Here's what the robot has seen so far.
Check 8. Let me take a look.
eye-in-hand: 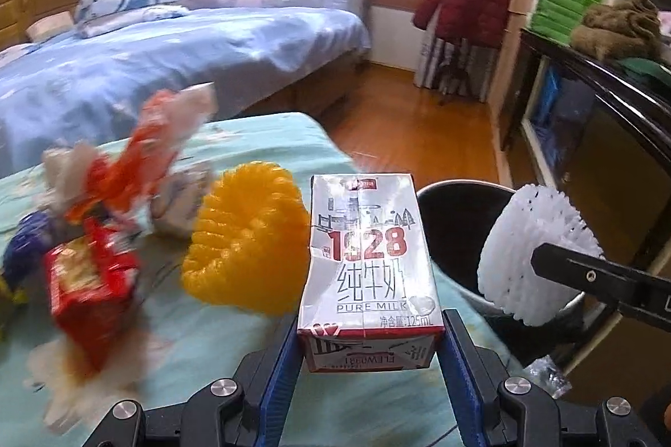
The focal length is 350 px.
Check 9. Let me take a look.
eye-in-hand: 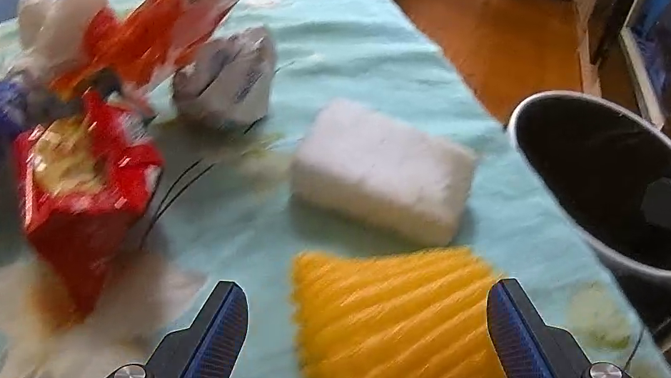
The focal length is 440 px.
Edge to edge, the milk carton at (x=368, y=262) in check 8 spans 4 centimeters.
